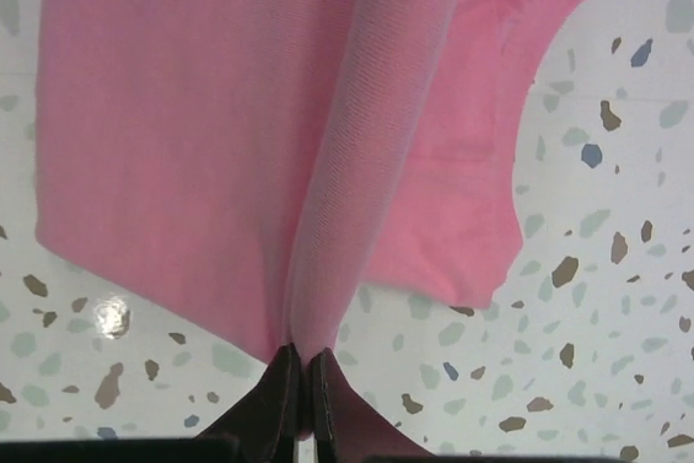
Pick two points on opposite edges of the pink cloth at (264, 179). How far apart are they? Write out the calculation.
Physical span ≈ 24.6 cm
Edges: (38, 179), (510, 179)
Span in pixels = 510 - 38 = 472 px
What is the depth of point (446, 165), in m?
0.260
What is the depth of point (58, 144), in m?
0.220
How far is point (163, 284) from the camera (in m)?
0.244
